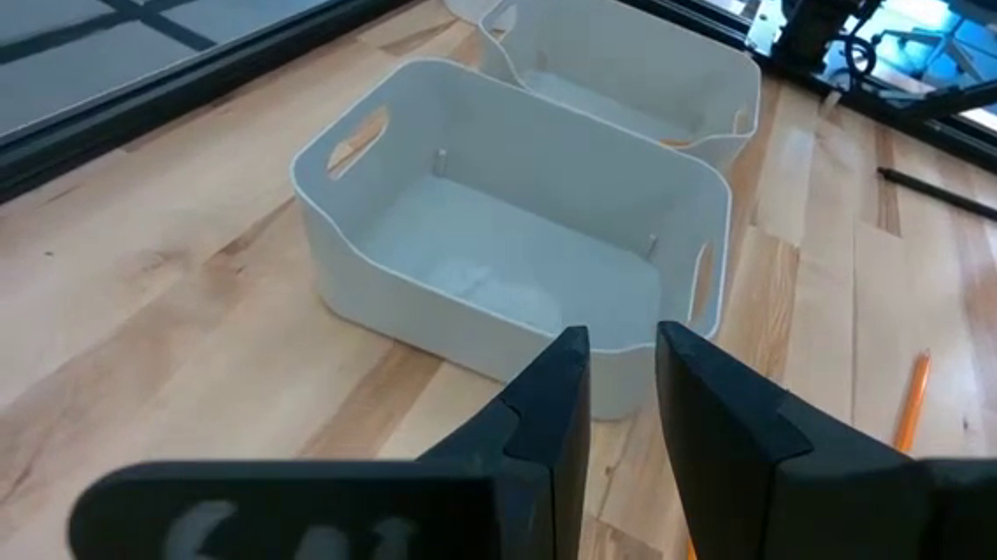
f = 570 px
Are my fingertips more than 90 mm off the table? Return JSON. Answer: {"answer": true}
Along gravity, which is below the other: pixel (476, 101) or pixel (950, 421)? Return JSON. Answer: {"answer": "pixel (950, 421)"}
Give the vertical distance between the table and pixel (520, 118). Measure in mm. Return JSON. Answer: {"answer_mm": 62}
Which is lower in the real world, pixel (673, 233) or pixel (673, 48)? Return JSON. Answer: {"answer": "pixel (673, 233)"}
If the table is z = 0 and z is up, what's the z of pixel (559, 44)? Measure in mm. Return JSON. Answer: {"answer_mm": 30}
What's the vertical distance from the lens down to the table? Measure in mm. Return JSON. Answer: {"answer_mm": 252}
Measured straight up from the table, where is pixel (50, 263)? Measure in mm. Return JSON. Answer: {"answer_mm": 0}
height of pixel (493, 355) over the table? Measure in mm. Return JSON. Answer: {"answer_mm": 21}
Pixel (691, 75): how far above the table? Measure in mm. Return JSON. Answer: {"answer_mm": 50}
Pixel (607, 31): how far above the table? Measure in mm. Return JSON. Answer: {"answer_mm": 56}
